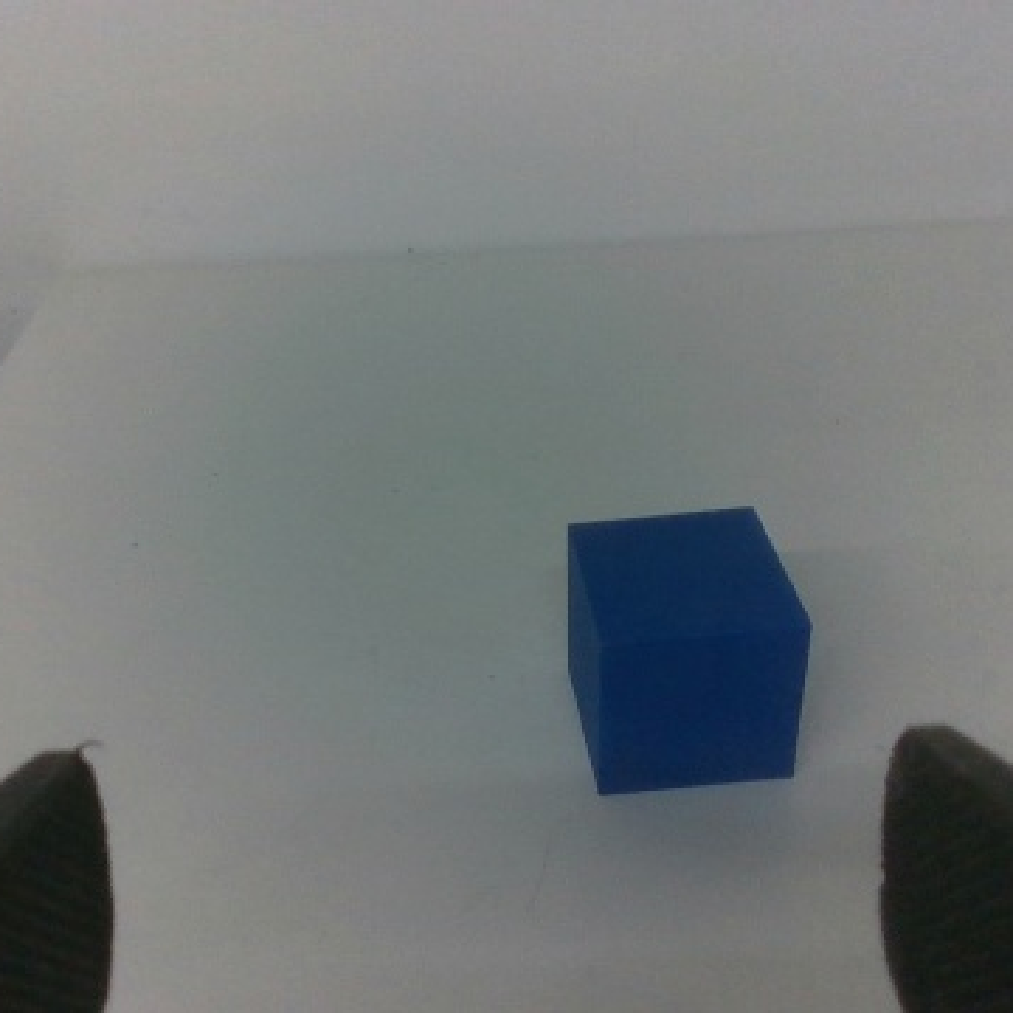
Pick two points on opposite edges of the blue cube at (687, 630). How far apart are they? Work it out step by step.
Physical size ≈ 6.7 cm
Edges: (677, 517), (701, 783)
Size in the image = sqrt((701 - 677)^2 + (783 - 517)^2) = 267 px
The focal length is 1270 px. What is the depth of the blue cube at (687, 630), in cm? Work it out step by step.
Distance from the camera = focal length * physical size / size in the image = 1270 * 6.7 / 267 = 31.9 cm
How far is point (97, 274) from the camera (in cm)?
61.8
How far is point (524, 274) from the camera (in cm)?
58.6
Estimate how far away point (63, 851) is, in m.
0.107
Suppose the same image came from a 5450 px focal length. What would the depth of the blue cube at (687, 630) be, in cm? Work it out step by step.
Distance from the camera = focal length * physical size / size in the image = 5450 * 6.7 / 267 = 136.8 cm
